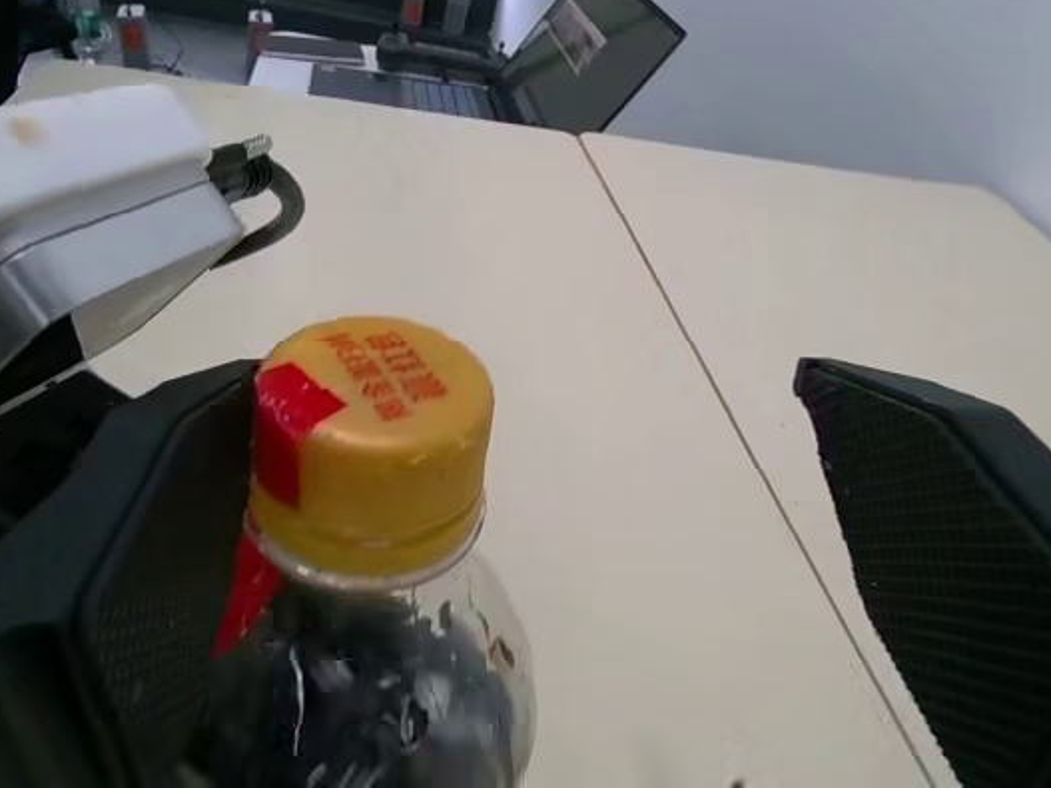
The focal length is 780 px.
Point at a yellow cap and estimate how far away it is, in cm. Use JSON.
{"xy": [373, 407], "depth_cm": 9.1}
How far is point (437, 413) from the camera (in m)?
0.091
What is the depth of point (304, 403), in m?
0.089
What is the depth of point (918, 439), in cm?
7.7
